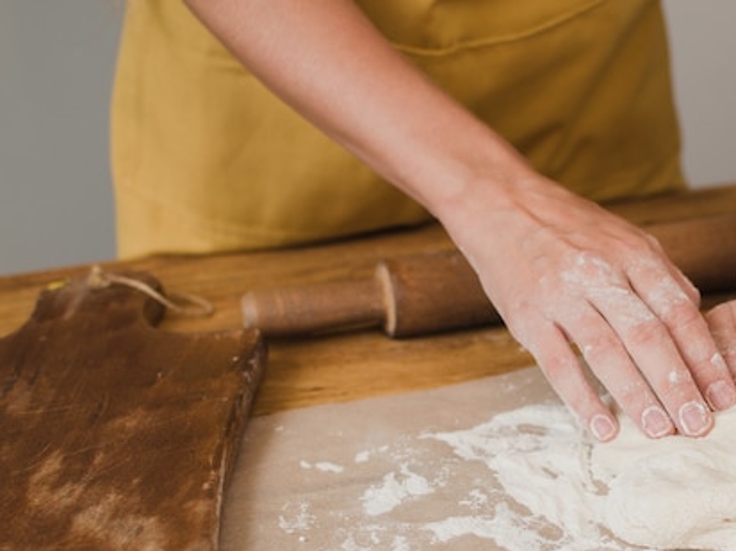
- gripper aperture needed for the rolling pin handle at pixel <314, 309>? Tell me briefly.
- Something like 0.03 metres.
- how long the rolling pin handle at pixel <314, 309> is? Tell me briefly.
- It measures roughly 0.09 metres.
